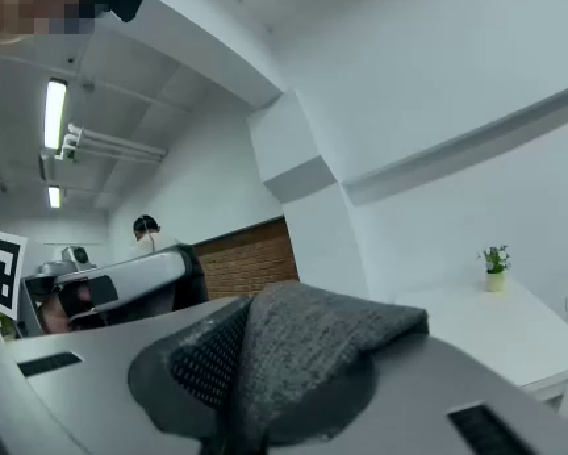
(1) Where along the depth axis is the spot at [331, 228], counting from the camera, in metres? Leave out the unit.
Solution: 1.20
(2) Which one is more distant from the lens: the spot at [370, 229] or the spot at [209, 247]?
Solution: spot at [209, 247]
(3) What depth does the camera see the spot at [380, 275] at, in metres? Leave out the unit.
Solution: 1.22
